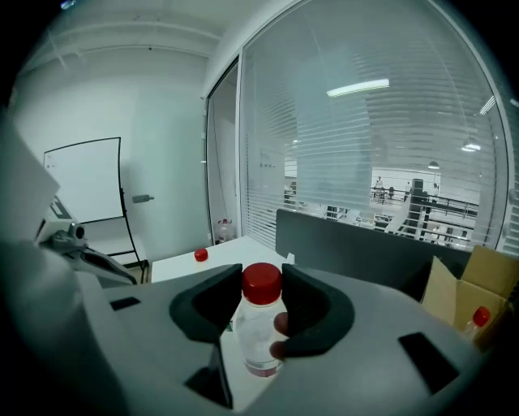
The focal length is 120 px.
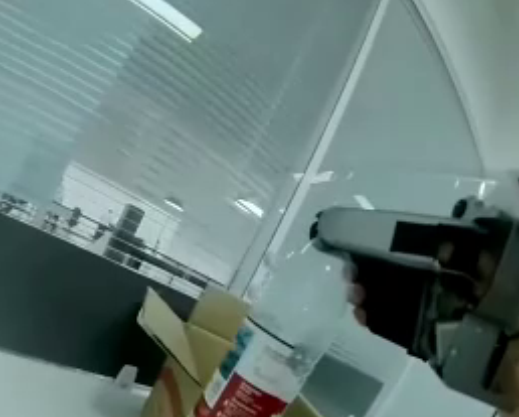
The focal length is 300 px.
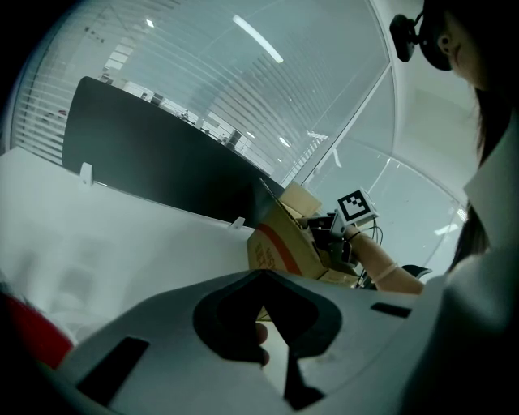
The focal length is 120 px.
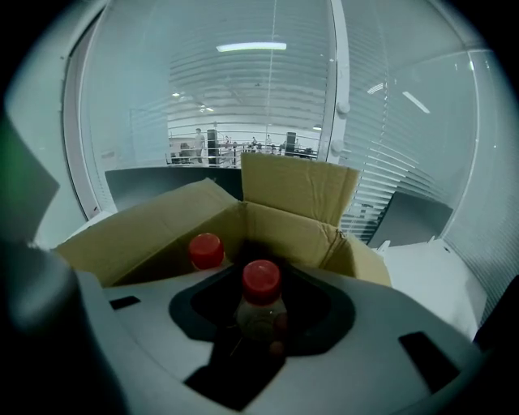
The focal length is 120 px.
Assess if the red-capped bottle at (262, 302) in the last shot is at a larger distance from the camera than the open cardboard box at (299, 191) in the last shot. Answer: No
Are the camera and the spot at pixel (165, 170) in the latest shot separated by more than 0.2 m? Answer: Yes
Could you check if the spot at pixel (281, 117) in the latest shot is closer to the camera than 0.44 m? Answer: Yes
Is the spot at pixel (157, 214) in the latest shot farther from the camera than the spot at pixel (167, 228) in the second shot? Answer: No
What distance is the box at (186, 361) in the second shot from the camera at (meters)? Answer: About 0.288 m
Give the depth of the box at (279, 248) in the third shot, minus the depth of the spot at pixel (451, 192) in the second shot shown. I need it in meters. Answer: -1.253 m
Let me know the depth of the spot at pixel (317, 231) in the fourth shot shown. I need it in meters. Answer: About 0.182 m
